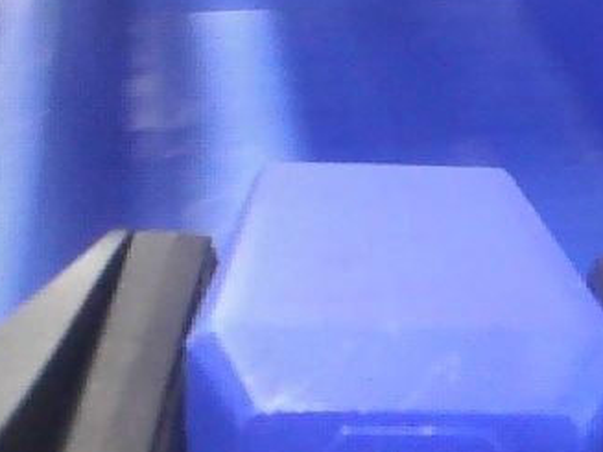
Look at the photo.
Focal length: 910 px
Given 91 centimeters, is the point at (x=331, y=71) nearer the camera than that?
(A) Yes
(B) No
A

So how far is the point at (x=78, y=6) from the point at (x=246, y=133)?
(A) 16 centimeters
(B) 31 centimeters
A

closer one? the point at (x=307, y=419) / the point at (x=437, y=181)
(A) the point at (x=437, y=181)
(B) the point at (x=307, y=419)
B

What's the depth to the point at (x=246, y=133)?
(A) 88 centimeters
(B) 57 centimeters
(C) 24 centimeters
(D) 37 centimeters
B

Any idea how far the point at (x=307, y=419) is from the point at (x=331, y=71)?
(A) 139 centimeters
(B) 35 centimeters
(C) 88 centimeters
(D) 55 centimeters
D

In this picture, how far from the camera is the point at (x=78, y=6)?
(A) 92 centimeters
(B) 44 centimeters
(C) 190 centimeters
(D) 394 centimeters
B

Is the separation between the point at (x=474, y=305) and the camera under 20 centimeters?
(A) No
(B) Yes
B

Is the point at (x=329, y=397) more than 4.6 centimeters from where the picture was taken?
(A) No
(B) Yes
B

